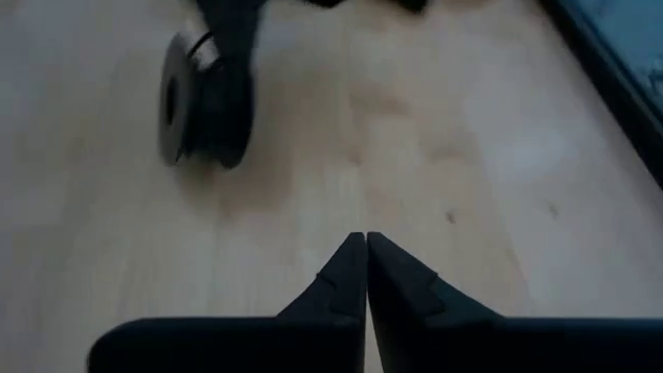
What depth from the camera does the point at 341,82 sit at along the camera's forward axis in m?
0.272

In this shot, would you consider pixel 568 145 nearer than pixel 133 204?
No

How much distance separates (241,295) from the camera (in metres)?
0.179

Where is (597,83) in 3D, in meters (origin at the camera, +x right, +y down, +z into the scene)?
(0.220, -0.086, 0.277)

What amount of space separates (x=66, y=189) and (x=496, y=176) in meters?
0.277

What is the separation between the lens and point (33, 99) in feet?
0.832

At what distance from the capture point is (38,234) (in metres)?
0.196

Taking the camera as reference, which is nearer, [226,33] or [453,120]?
[226,33]

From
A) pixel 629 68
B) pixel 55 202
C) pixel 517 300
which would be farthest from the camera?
pixel 629 68

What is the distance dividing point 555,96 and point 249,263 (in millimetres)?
268

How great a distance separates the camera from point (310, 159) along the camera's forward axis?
0.229 metres

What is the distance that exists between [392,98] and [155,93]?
183mm

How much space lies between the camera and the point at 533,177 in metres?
0.226

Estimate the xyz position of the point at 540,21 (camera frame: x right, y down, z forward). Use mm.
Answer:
(205, -162, 330)

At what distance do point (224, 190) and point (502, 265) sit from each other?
0.171 metres

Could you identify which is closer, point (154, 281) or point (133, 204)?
point (154, 281)

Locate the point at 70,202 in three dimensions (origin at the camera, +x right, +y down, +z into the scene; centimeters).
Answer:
(-16.1, 1.0, 20.8)

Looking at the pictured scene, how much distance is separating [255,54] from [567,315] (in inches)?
11.16

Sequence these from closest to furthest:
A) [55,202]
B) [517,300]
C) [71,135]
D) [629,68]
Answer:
[517,300]
[55,202]
[71,135]
[629,68]

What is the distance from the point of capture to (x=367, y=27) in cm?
31.4

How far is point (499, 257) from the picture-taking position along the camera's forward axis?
19.3cm

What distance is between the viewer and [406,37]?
1.013 ft

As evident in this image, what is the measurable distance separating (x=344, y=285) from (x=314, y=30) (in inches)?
11.42
